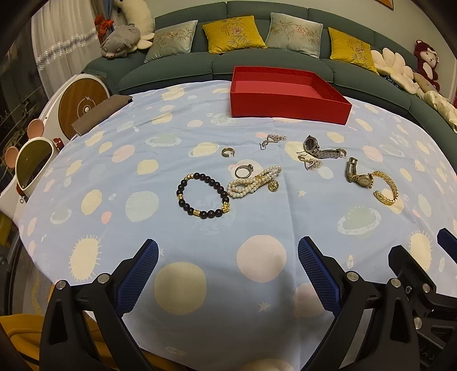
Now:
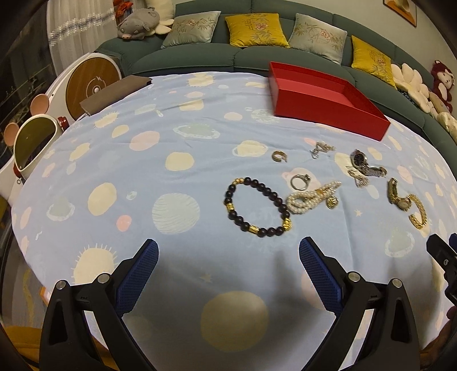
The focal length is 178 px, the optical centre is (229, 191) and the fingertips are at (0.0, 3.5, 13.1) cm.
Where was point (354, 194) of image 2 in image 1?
[301, 176]
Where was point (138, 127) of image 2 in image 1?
[119, 142]
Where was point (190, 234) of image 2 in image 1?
[150, 220]
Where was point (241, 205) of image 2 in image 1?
[189, 195]
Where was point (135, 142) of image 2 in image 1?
[116, 155]
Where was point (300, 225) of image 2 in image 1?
[239, 208]
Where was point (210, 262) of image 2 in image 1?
[163, 240]
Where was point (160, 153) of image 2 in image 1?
[134, 162]
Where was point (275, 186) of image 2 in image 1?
[220, 177]
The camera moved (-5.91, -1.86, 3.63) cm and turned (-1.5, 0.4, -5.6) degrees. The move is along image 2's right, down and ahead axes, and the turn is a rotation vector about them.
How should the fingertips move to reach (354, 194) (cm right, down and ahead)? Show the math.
Same point in image 1: (301, 176)
Lens distortion: too large to triangulate
Estimated depth: about 17.7 cm
Right of the camera: about 15.3 cm
Down from the camera: about 0.4 cm
From the fingertips = (right, down, depth) - fingertips = (15.3, 0.4, 17.7) - (0.0, 3.5, 13.1) = (15.3, -3.1, 4.6) cm
Is that point where the fingertips would close? no
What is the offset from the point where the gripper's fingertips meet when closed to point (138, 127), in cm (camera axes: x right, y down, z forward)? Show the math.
Same point in image 1: (119, 142)
Lens distortion: too large to triangulate
Estimated depth: about 25.8 cm
Right of the camera: about -15.5 cm
Down from the camera: about -11.0 cm
From the fingertips = (right, down, depth) - fingertips = (-15.5, -11.0, 25.8) - (0.0, 3.5, 13.1) = (-15.5, -14.5, 12.7) cm
Is that point where the fingertips would close? no
